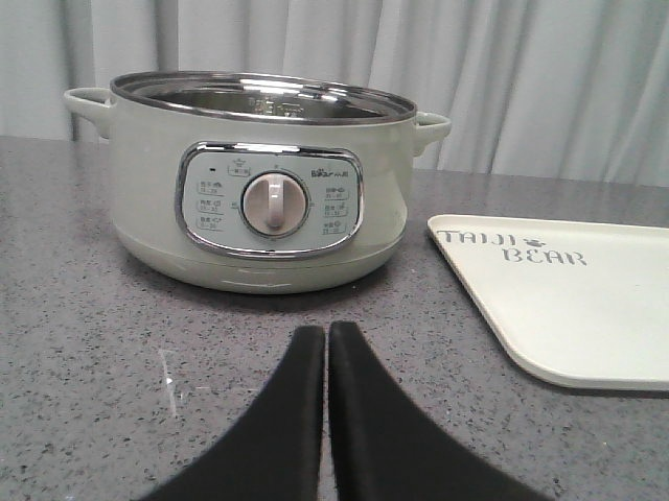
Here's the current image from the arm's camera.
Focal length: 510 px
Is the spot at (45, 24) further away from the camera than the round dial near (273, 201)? yep
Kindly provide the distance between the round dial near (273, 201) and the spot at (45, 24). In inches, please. roughly 22.5 in
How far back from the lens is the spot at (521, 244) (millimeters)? roughly 506 mm
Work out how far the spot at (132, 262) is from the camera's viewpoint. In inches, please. roughly 16.2 in
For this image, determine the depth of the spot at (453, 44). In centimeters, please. roughly 72.8 cm
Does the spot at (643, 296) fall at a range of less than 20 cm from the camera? nope
